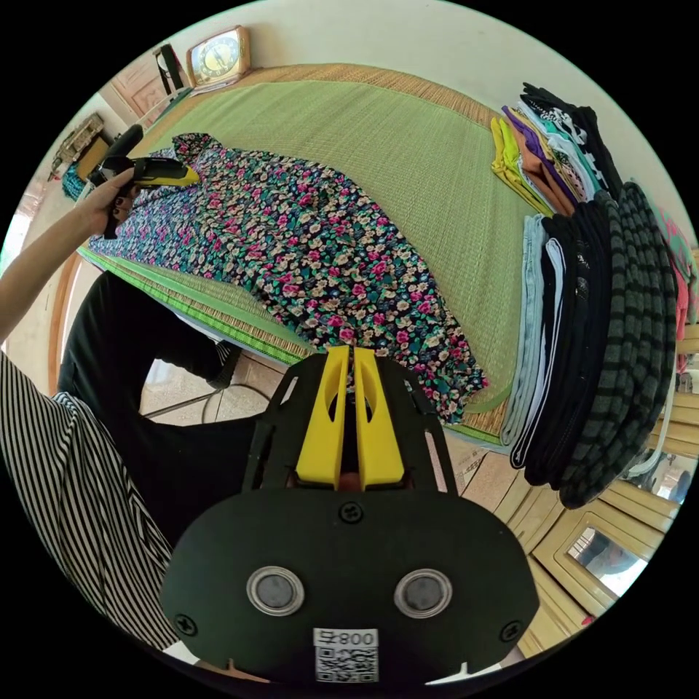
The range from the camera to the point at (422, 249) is 0.215 metres.
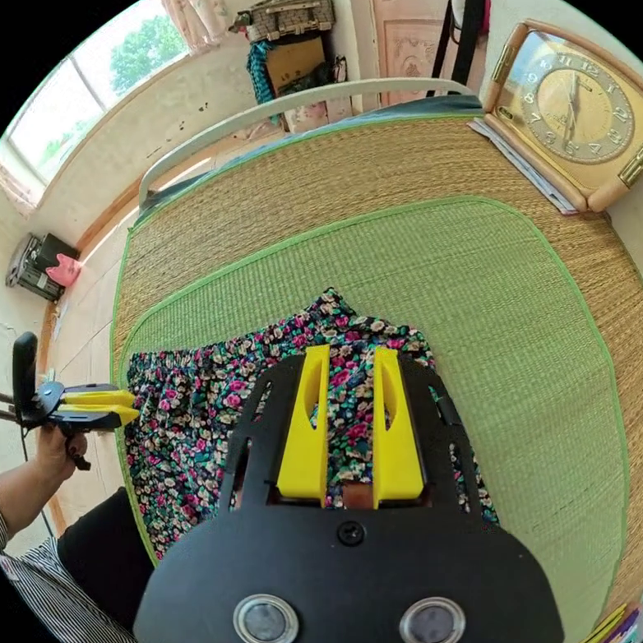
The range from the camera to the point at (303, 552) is 0.034 metres.
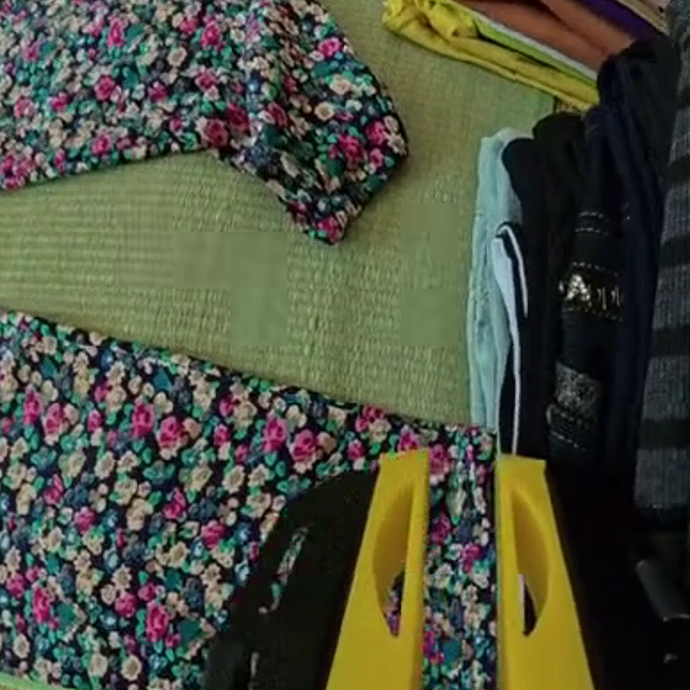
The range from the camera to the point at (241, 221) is 0.309 metres.
